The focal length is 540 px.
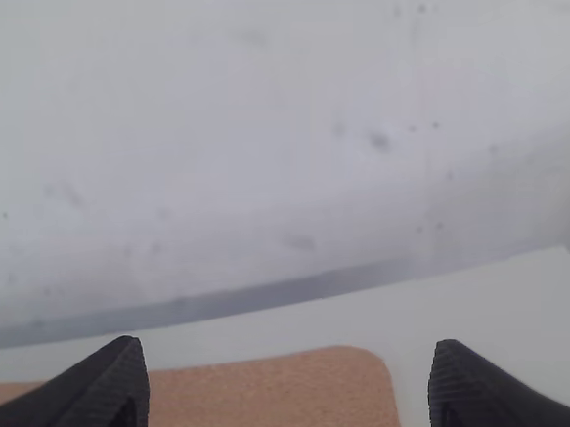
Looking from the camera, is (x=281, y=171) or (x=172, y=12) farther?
(x=281, y=171)

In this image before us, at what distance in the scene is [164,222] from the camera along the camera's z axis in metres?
0.733

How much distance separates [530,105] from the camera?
66.3 cm

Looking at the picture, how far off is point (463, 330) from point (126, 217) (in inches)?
19.41

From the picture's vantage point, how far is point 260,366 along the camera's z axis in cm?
39.6

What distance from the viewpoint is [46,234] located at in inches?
28.80

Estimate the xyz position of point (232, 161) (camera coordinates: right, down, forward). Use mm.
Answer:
(-68, -67, 690)

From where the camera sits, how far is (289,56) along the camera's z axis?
2.029ft

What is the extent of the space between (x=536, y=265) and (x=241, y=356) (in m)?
0.276

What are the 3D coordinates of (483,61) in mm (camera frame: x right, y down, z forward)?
(254, -200, 628)

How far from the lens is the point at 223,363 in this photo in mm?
408

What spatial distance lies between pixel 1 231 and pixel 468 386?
0.801 metres

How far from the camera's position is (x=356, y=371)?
1.217 ft

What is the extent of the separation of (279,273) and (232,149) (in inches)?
8.42

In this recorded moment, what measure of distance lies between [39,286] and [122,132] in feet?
1.044

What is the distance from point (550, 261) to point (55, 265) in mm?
682

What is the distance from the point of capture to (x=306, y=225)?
75.5 centimetres

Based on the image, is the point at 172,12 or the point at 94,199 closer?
the point at 172,12

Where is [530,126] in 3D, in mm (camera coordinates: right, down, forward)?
(345, -126, 682)

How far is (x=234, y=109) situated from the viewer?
0.652 metres

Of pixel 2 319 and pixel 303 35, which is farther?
pixel 2 319
